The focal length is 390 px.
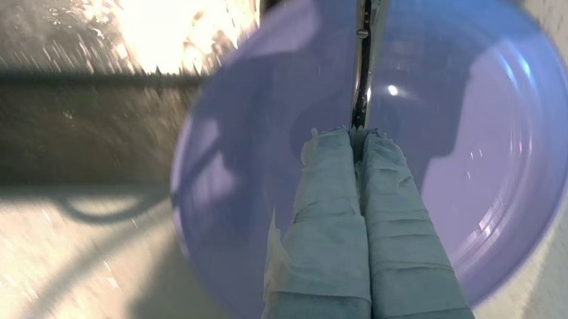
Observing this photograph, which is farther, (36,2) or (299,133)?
(36,2)

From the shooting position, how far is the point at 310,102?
187 millimetres

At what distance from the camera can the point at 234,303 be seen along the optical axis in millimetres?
201

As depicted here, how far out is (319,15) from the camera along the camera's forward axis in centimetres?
15.9

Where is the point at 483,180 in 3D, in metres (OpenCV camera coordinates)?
(0.113, 0.012, 0.209)

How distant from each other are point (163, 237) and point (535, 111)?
0.203 metres

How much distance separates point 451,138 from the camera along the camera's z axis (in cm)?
20.1

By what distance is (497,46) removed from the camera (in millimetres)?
169

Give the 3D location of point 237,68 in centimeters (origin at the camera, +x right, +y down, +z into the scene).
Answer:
(-1.9, -3.7, 16.1)

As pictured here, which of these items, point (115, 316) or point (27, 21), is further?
point (27, 21)

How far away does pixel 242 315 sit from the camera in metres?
0.203

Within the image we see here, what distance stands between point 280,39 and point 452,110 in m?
0.097

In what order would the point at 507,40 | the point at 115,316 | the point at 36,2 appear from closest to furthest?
the point at 507,40, the point at 115,316, the point at 36,2

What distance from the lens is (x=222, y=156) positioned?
0.607 feet

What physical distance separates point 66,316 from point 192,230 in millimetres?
100

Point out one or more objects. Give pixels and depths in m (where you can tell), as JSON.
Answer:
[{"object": "slim silver spoon", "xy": [365, 49]}, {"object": "lilac plate", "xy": [488, 145], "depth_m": 0.200}]

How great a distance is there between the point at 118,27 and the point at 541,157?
0.326 m

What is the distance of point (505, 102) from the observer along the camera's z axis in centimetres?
18.6
